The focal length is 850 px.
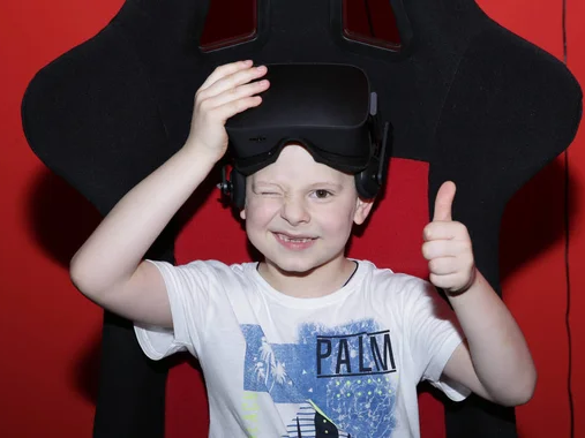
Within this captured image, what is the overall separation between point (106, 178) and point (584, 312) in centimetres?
108

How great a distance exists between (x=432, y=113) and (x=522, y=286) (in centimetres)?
63

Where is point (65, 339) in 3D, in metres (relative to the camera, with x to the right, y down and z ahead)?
(-0.49, 0.26, 1.82)

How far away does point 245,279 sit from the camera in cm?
129

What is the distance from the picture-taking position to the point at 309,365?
1208 mm

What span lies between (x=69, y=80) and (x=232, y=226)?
362mm

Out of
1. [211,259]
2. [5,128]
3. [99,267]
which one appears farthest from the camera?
[5,128]

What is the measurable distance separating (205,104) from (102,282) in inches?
10.7

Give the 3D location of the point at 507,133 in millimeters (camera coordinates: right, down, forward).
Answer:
(288, -115, 1139)

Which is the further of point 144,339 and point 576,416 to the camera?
point 576,416

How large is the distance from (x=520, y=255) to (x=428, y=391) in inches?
20.8

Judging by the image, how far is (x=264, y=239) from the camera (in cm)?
120

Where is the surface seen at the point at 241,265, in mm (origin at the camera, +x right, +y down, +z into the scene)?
(-80, 74, 1331)

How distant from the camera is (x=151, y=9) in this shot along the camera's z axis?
122 cm

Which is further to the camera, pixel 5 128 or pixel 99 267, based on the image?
pixel 5 128

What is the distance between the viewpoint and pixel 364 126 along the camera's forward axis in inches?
45.0

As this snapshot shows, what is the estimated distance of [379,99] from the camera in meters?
1.30

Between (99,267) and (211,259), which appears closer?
(99,267)

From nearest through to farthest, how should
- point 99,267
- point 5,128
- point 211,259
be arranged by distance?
point 99,267 < point 211,259 < point 5,128

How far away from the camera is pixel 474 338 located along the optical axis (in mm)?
1041

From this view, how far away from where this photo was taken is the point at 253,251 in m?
1.38

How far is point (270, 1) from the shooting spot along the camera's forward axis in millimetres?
1292

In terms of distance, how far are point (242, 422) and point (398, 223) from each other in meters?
0.39
